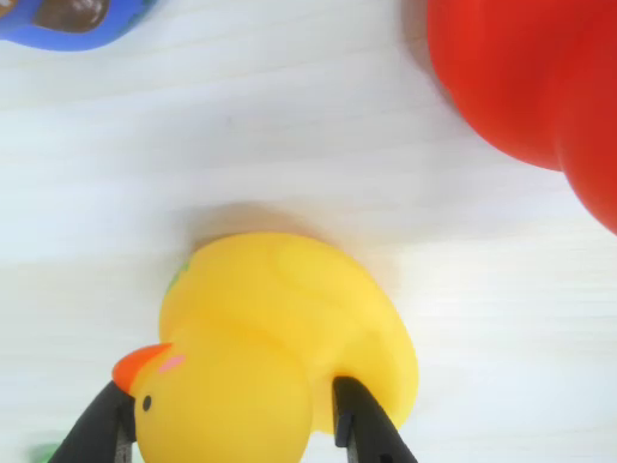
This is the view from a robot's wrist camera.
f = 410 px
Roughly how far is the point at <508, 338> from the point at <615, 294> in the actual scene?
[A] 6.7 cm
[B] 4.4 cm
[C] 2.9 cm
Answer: [C]
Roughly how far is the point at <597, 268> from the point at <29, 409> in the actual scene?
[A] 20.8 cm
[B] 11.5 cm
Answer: [A]
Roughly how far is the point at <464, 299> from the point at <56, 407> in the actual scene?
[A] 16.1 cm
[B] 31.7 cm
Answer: [A]
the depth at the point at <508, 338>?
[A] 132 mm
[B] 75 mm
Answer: [A]
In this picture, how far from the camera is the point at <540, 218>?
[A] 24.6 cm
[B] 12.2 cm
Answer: [B]
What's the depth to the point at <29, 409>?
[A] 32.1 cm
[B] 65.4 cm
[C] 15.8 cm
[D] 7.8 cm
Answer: [C]
